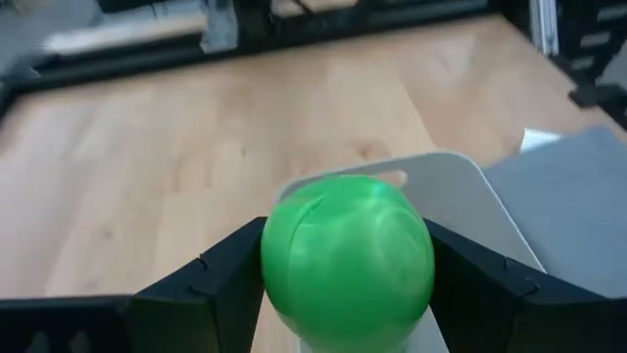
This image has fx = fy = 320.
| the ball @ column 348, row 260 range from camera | 2.9 inches |
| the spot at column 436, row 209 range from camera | 10.3 inches |
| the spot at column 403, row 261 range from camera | 3.0 inches |
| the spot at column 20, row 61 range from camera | 19.0 inches |
